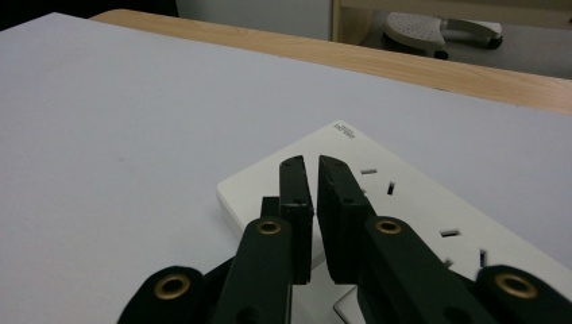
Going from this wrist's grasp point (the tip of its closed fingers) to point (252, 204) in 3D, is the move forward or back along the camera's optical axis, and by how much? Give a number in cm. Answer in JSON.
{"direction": "forward", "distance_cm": 2.3}

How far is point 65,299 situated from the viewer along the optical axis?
5.24 inches

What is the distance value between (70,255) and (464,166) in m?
0.224

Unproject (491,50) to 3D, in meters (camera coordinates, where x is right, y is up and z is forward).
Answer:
(1.132, 0.609, 1.596)

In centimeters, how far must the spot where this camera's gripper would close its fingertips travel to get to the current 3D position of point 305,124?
10.7

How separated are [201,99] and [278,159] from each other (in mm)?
125

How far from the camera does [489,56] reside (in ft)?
5.080

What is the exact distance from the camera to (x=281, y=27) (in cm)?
143.9

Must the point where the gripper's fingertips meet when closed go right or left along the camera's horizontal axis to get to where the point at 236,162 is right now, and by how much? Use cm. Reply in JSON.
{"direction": "left", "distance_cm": 4.0}

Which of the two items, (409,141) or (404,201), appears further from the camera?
(409,141)

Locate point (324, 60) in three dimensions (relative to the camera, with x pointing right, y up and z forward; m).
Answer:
(0.043, 0.113, 0.327)

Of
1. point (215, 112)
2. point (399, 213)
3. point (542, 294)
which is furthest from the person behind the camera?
point (215, 112)

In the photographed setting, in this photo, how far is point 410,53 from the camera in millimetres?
1611

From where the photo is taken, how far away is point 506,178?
0.551 ft

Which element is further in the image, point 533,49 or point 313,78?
point 533,49

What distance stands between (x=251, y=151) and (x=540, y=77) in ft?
0.937

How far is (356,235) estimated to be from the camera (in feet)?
0.247

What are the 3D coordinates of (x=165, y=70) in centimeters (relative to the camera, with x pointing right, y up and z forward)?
(-11.8, 9.0, 28.8)

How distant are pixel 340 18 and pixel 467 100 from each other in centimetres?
124.9

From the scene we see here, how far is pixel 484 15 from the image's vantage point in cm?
110.7

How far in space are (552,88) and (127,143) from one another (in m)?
0.362

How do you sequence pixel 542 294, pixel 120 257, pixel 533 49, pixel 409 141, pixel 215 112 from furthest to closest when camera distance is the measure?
pixel 533 49
pixel 215 112
pixel 409 141
pixel 120 257
pixel 542 294

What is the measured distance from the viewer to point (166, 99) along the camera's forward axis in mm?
250

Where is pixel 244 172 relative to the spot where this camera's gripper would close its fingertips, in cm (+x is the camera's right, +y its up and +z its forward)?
(-3.0, 0.1, 3.8)

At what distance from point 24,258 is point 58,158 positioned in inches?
3.12

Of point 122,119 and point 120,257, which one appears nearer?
point 120,257

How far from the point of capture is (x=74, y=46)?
0.350m
